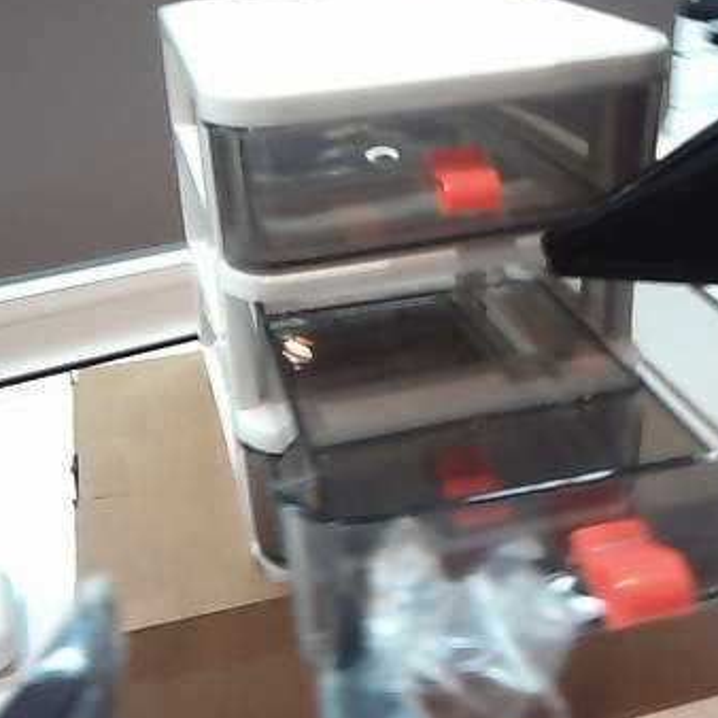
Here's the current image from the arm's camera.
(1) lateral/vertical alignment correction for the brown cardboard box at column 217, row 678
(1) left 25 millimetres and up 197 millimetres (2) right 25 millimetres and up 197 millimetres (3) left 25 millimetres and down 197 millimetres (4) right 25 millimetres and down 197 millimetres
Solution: 3
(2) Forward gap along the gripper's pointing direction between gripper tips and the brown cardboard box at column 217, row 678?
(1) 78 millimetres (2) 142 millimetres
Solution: 2
